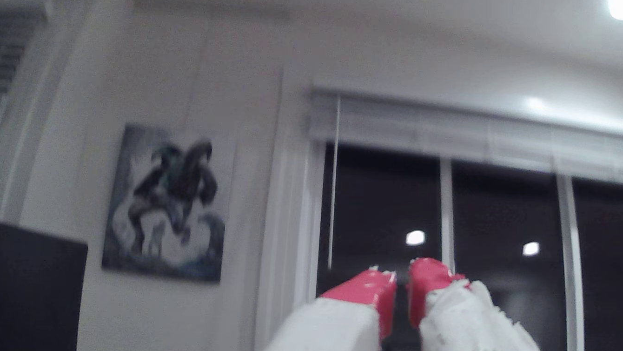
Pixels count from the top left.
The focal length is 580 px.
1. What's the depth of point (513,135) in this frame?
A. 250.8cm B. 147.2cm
B
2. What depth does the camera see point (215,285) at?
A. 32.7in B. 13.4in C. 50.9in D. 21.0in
C
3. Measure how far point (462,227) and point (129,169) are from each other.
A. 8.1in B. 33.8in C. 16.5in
B
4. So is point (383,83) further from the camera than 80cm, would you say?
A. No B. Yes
B
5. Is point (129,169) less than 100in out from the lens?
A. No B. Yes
B
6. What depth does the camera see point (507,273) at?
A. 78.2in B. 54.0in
B
